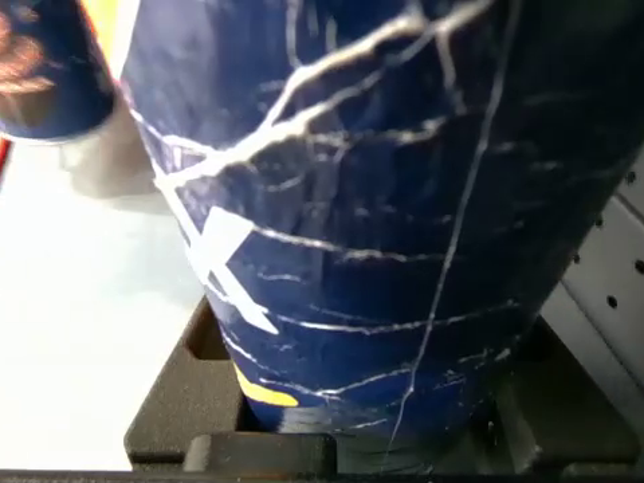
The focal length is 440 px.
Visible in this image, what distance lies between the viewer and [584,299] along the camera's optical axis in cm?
20.0

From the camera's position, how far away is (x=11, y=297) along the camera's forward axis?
22.8 centimetres

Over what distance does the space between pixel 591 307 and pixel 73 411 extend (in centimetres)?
23.6

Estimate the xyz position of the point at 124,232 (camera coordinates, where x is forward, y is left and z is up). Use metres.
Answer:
(0.253, 0.114, 0.005)

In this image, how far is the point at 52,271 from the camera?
0.237m

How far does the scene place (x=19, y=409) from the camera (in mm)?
192

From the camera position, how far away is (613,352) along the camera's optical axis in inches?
7.41

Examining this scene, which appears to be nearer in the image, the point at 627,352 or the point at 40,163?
the point at 627,352

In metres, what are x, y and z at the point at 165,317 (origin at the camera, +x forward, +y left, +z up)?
(0.219, 0.078, -0.038)

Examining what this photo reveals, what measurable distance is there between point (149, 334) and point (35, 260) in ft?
0.285

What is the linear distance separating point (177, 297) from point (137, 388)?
48 mm

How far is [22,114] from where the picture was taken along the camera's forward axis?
207 millimetres

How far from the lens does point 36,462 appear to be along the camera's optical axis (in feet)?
0.590

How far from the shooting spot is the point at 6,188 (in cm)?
27.7

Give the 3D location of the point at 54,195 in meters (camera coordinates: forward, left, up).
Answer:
(0.273, 0.167, 0.029)

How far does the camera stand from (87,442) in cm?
18.4

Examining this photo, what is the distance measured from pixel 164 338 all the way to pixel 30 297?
79 millimetres

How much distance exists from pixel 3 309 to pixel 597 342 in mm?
289

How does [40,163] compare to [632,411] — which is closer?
[632,411]

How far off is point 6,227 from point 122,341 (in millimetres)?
116
